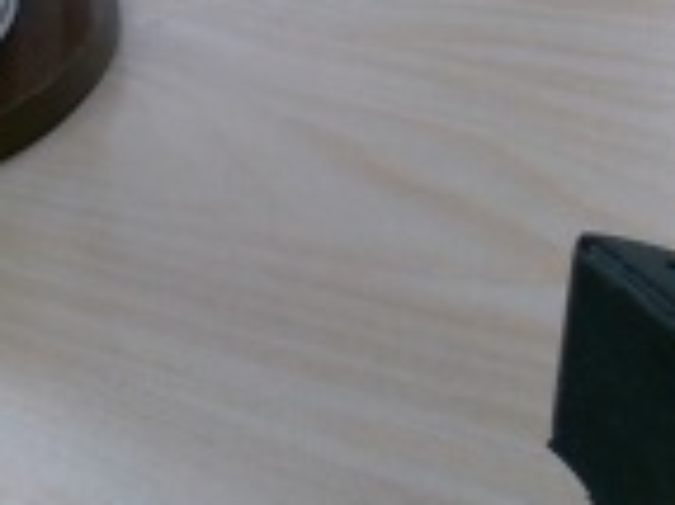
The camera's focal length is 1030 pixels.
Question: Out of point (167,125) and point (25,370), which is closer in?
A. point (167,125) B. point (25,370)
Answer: B.

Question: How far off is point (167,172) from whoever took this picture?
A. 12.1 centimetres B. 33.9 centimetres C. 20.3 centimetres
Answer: C.

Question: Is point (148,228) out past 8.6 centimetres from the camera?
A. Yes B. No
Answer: A.

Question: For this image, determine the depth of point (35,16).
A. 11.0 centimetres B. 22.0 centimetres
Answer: B.

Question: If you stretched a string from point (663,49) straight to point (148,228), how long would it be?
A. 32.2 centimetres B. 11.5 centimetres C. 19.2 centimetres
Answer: B.

